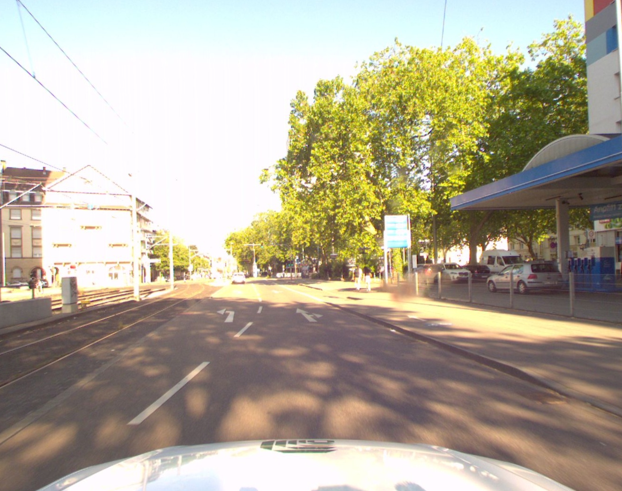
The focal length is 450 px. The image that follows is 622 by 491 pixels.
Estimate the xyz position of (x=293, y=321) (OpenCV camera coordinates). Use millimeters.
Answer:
(-539, 2176, 13017)

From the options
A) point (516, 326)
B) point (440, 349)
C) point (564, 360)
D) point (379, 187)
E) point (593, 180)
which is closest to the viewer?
point (564, 360)

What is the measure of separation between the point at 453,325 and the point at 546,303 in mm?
5663

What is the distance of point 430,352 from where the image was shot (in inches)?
322

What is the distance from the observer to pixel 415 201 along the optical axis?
127 feet

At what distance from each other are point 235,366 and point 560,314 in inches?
333

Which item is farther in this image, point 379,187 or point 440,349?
point 379,187

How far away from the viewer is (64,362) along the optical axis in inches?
283

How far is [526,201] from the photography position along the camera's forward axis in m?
23.7

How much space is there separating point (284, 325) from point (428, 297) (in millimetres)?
8203

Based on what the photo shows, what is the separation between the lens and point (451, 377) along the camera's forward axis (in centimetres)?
623

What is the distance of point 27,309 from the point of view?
13.1m

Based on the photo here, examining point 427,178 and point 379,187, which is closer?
point 379,187

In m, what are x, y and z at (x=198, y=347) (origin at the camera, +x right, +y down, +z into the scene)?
(-2.19, 1.95, 8.57)

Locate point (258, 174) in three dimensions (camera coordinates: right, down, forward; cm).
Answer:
(-497, -637, 4214)

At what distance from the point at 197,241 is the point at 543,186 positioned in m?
55.3

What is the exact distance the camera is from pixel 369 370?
6.69 meters

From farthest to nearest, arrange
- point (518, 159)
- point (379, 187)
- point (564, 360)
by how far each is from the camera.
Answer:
point (379, 187)
point (518, 159)
point (564, 360)

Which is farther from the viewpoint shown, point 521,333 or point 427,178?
point 427,178

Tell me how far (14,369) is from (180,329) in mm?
4513

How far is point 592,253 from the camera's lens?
20.5m

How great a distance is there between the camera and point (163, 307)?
1804cm

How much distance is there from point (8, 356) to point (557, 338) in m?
9.81
